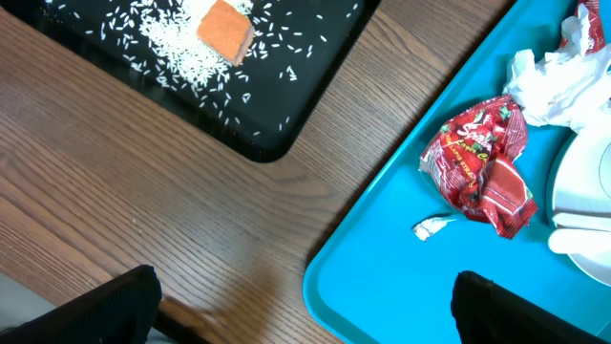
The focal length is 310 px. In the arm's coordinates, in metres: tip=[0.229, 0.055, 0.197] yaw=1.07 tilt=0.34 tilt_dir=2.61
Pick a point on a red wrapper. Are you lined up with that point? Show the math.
Red wrapper: at (475, 146)
Where the gripper would land: (303, 182)
Error right in the image ≈ 0.151 m
Error up in the image ≈ 0.036 m
Image right, in the arm's axes = (cos(yaw), sin(yaw)) = (cos(1.07), sin(1.07)) = (0.480, 0.877)
Image up, in the arm's axes = (-sin(yaw), cos(yaw)) = (-0.877, 0.480)
Move = error right × image right + error up × image up = 0.151 × (0.480, 0.877) + 0.036 × (-0.877, 0.480) = (0.041, 0.150) m
Goal = tip + move = (0.229, 0.055) + (0.041, 0.150) = (0.270, 0.205) m
Length of the move = √(0.041² + 0.150²) = 0.156 m
Lined up (within 0.02 m)? 0.156 ≥ 0.02, so no
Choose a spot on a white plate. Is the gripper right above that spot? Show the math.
White plate: at (582, 182)
Where the gripper would land: (303, 182)
Error right in the image ≈ 0.263 m
Error up in the image ≈ 0.003 m
Image right, in the arm's axes = (cos(yaw), sin(yaw)) = (cos(1.07), sin(1.07)) = (0.480, 0.877)
Image up, in the arm's axes = (-sin(yaw), cos(yaw)) = (-0.877, 0.480)
Move = error right × image right + error up × image up = 0.263 × (0.480, 0.877) + 0.003 × (-0.877, 0.480) = (0.124, 0.232) m
Goal = tip + move = (0.229, 0.055) + (0.124, 0.232) = (0.353, 0.287) m
Length of the move = √(0.124² + 0.232²) = 0.263 m
Lined up (within 0.02 m)? 0.263 ≥ 0.02, so no
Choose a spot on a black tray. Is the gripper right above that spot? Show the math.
Black tray: at (260, 134)
Where the gripper would land: (303, 182)
Error right in the image ≈ -0.041 m
Error up in the image ≈ 0.046 m
Image right, in the arm's axes = (cos(yaw), sin(yaw)) = (cos(1.07), sin(1.07)) = (0.480, 0.877)
Image up, in the arm's axes = (-sin(yaw), cos(yaw)) = (-0.877, 0.480)
Move = error right × image right + error up × image up = -0.041 × (0.480, 0.877) + 0.046 × (-0.877, 0.480) = (-0.060, -0.014) m
Goal = tip + move = (0.229, 0.055) + (-0.060, -0.014) = (0.169, 0.041) m
Length of the move = √((-0.060)² + (-0.014)²) = 0.062 m
Lined up (within 0.02 m)? 0.062 ≥ 0.02, so no
